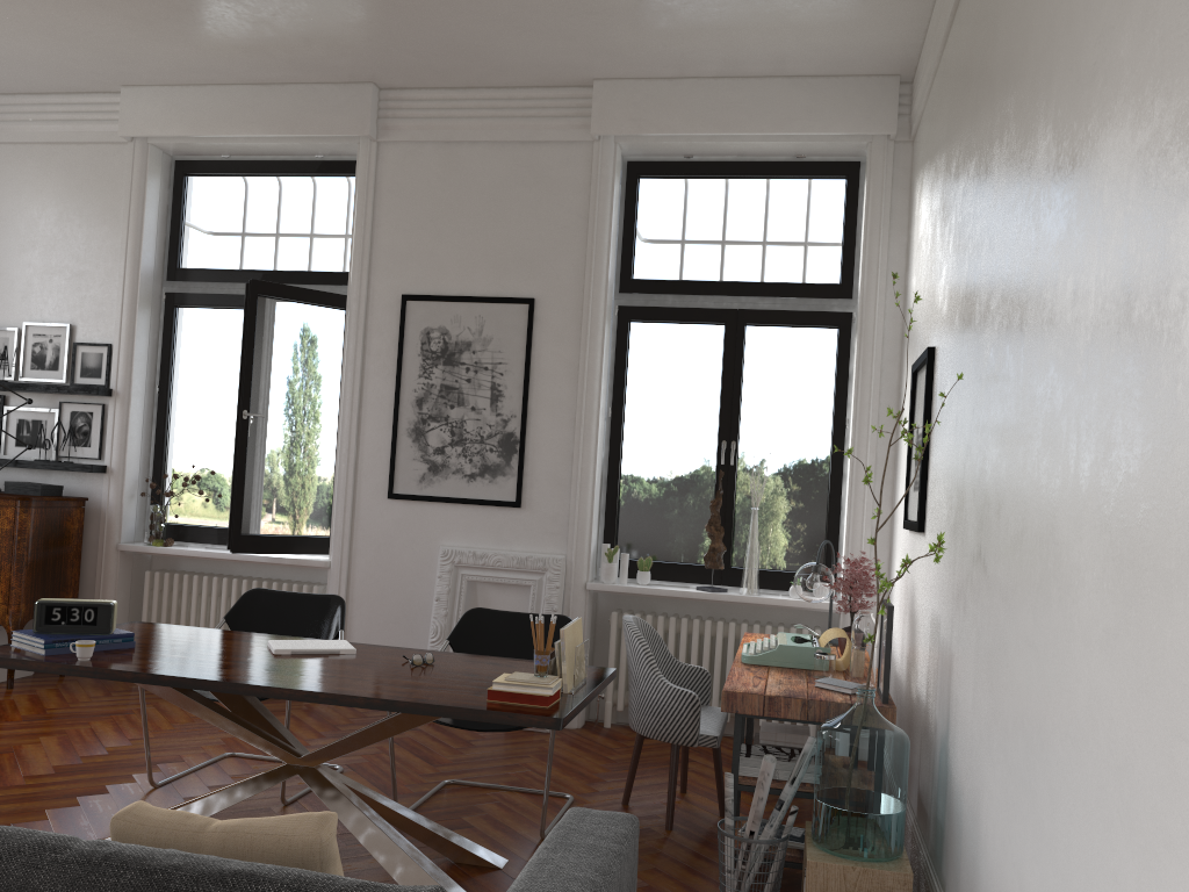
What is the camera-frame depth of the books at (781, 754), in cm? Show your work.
Edges: (739, 759), (811, 743)
True size across the view ≈ 29.3 cm
Size in the image = √((811 − 739)² + (759 − 743)²) = 74 px
Focal length ≈ 1030 px
Distance from the camera = focal length × true size / size in the image = 1030 × 29.3 / 74 = 407.8 cm
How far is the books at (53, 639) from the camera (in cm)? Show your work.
Edges: (11, 637), (133, 637)
True size across the view ≈ 46.8 cm
Size in the image = 133 − 11 = 122 px
Distance from the camera = focal length × true size / size in the image = 1030 × 46.8 / 122 = 395.1 cm
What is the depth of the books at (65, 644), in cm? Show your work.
Edges: (11, 640), (133, 647)
True size across the view ≈ 46.6 cm
Size in the image = √((133 − 11)² + (647 − 640)²) = 122 px
Distance from the camera = focal length × true size / size in the image = 1030 × 46.6 / 122 = 393.4 cm
